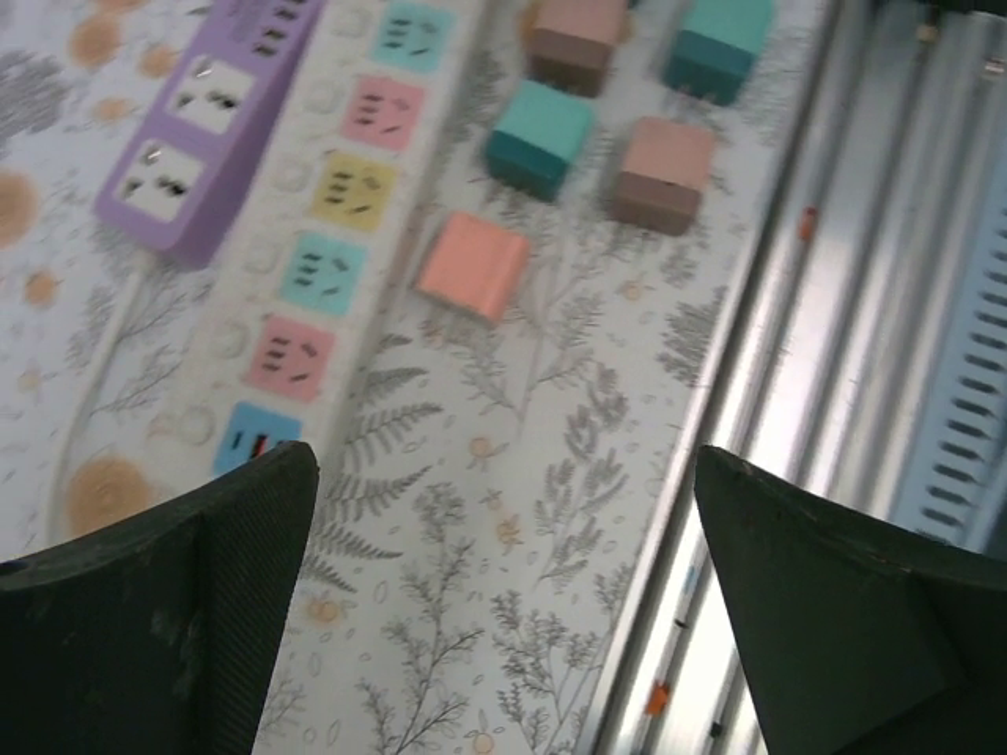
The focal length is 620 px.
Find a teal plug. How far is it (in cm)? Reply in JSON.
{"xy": [540, 134], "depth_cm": 29.3}
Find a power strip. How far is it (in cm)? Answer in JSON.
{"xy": [177, 187], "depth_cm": 29.4}
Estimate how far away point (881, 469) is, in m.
0.290
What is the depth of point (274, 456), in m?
0.131
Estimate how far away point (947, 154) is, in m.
0.310
